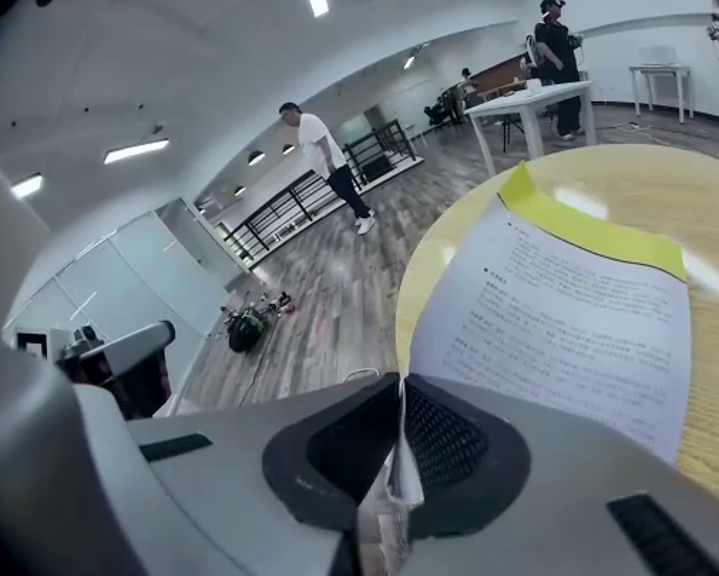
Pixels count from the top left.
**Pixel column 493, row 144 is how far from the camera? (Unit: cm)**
251.5 cm

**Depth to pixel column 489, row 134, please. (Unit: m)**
2.981 m

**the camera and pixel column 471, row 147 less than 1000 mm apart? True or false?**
false

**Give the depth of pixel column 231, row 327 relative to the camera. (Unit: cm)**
216.8 cm

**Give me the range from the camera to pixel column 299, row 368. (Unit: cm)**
157.2 cm

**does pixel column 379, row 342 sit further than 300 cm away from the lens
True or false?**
false

